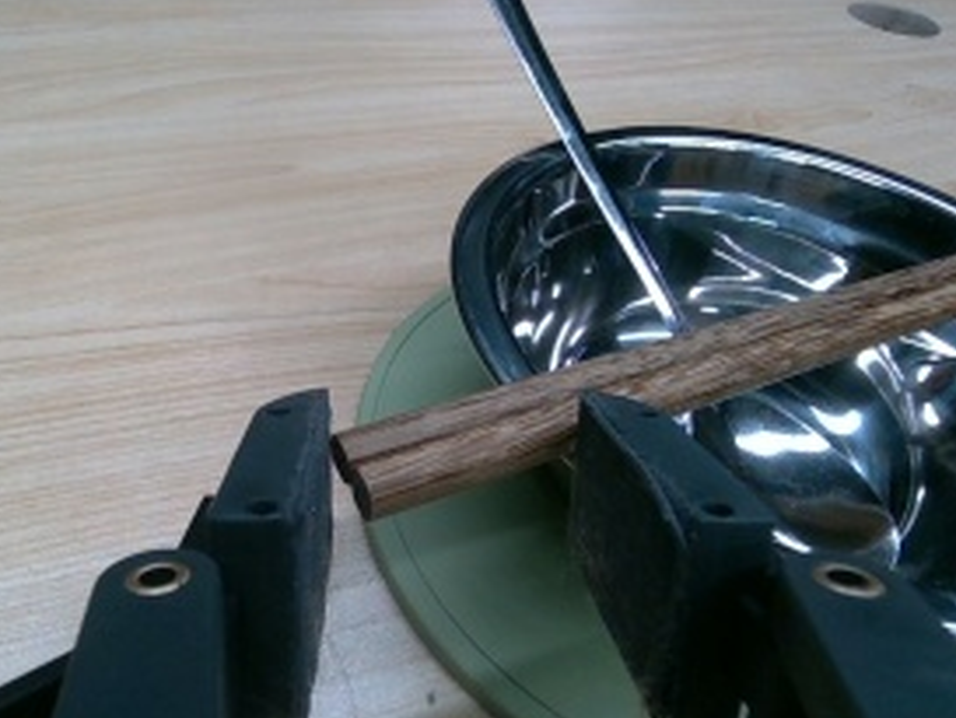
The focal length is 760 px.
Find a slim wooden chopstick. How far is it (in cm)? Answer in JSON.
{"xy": [418, 457], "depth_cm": 9.3}
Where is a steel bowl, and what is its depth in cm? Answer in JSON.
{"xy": [926, 457], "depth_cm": 15.8}
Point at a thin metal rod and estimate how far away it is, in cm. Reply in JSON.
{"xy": [555, 99], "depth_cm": 17.0}
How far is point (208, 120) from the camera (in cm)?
26.6
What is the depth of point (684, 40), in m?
0.364
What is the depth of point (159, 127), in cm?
25.9
